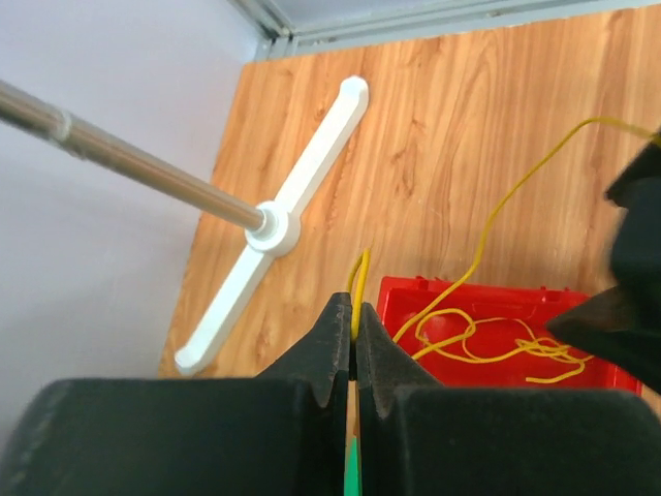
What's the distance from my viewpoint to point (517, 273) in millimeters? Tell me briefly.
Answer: Approximately 365 millimeters.
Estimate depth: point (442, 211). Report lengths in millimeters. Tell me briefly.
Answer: Maybe 414 millimeters.
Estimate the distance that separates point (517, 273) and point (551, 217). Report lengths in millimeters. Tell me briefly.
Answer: Approximately 54 millimeters.
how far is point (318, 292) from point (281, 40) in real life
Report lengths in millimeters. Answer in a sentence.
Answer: The distance is about 382 millimeters.
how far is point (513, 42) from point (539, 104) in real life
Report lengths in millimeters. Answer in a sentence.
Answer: I'd say 76 millimeters.
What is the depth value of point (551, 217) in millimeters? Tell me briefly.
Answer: 362 millimeters.
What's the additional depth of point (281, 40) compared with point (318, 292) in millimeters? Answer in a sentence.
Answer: It's 170 millimeters deeper.
